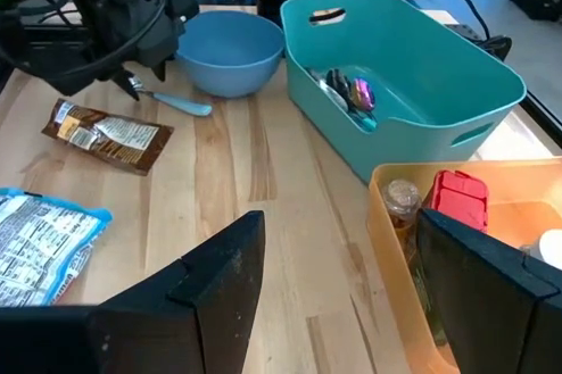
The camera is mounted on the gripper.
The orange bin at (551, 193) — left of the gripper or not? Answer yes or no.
no
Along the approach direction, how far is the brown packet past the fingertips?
30.4 centimeters
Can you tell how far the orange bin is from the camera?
42.7 centimeters
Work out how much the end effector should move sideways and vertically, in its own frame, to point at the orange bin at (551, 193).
right by 26.6 centimeters and down by 12.4 centimeters
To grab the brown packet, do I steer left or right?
left
